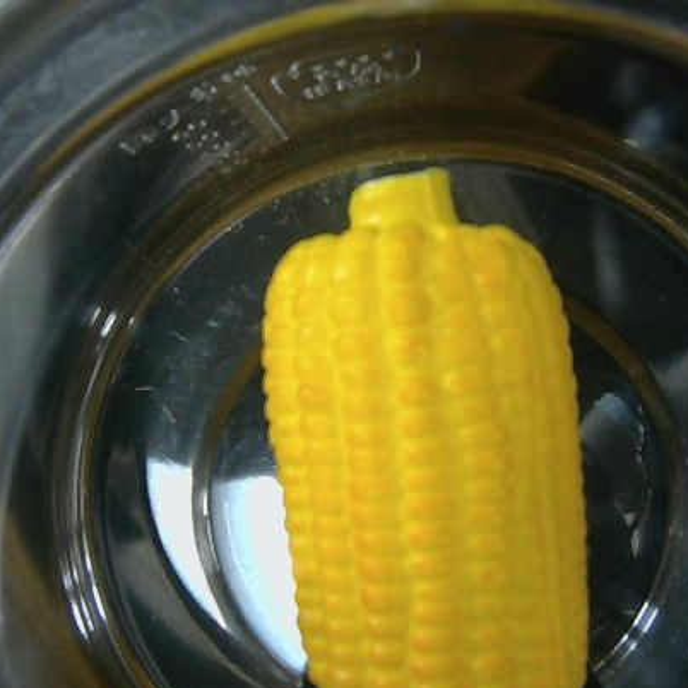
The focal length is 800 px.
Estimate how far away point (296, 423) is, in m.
0.14
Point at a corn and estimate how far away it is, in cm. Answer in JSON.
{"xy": [425, 512], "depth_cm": 12.8}
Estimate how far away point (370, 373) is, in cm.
12.9
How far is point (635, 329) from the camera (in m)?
0.21
